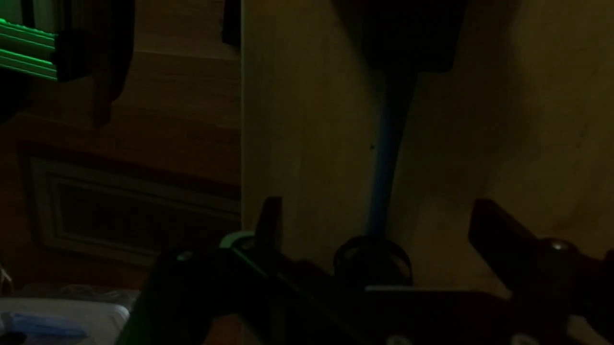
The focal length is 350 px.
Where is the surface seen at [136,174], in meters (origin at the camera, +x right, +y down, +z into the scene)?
(-0.694, 0.003, 1.425)

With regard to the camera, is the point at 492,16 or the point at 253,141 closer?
the point at 492,16

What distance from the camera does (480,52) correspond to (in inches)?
8.65

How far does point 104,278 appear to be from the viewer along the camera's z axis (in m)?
1.67

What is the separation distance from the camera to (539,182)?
255 millimetres

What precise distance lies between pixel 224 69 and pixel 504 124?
112.9 cm

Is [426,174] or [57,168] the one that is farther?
[57,168]

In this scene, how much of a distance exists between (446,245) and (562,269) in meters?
0.19

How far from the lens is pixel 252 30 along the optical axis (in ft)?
0.73

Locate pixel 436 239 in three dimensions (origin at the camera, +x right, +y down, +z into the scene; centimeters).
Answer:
(10.2, 5.2, 28.0)

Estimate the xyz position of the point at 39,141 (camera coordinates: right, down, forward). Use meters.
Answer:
(-1.077, -0.131, 1.409)

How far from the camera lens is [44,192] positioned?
4.948ft

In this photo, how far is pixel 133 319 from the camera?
0.08 metres

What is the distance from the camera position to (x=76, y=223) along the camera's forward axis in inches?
61.31

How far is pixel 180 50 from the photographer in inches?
47.61

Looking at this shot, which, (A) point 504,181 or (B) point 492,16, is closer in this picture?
(B) point 492,16

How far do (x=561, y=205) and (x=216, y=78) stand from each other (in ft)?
3.83

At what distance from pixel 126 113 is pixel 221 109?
0.36 m

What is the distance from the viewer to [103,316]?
1.41 meters

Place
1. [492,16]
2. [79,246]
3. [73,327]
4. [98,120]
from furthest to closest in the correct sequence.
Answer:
[79,246], [73,327], [98,120], [492,16]

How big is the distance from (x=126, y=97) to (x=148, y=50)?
0.661ft

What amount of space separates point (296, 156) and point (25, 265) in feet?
6.59

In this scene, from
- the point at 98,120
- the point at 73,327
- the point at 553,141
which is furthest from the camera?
the point at 73,327
